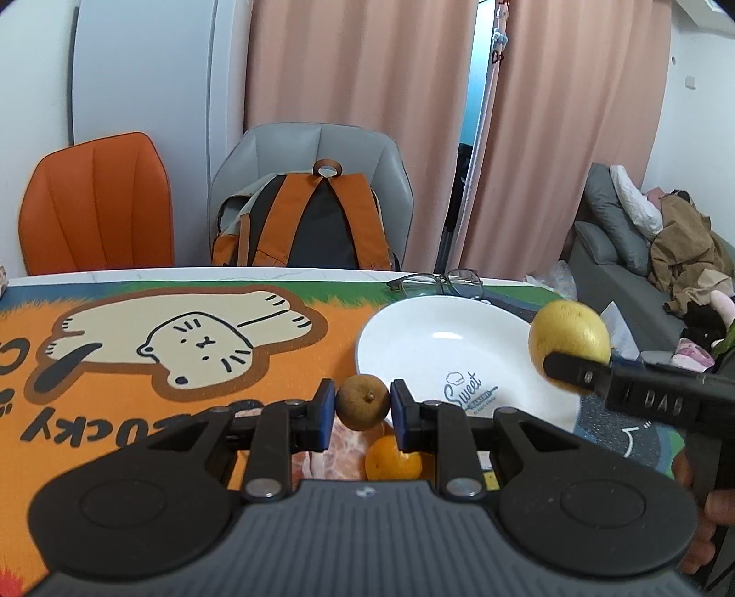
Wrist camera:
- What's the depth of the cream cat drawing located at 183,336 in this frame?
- ~31.5 cm
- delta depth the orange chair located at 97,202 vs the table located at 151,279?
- ~30.7 cm
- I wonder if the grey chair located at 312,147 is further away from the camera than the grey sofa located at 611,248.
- no
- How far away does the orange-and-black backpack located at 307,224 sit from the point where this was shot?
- ~65.3 cm
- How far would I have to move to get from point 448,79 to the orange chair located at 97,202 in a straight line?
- ~142.1 cm
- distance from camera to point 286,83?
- ~113.5 cm
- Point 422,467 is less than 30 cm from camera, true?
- yes
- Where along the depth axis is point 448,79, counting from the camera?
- ~123.0 cm
